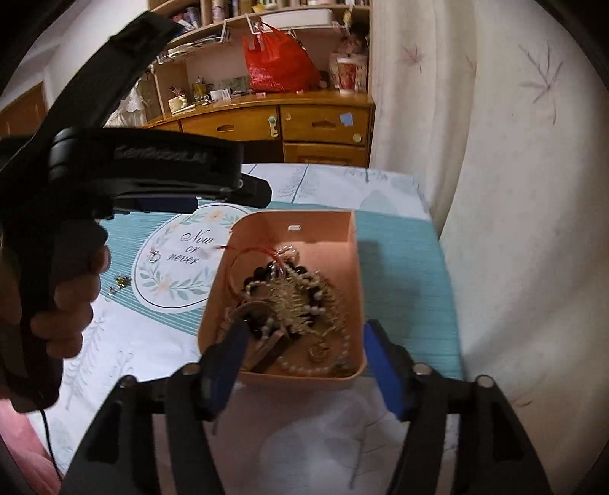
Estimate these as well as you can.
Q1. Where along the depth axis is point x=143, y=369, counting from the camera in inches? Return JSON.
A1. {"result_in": 7.1}

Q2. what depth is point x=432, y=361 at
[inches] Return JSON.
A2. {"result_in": 7.1}

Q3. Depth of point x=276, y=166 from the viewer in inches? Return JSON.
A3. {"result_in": 17.3}

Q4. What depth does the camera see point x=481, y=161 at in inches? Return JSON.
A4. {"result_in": 6.2}

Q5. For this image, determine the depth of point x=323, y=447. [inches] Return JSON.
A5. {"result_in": 5.5}

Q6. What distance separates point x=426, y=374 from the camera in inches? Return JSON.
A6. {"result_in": 2.7}

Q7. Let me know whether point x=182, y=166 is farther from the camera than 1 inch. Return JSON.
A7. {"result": true}

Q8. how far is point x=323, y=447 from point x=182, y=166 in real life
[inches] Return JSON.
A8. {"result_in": 7.9}

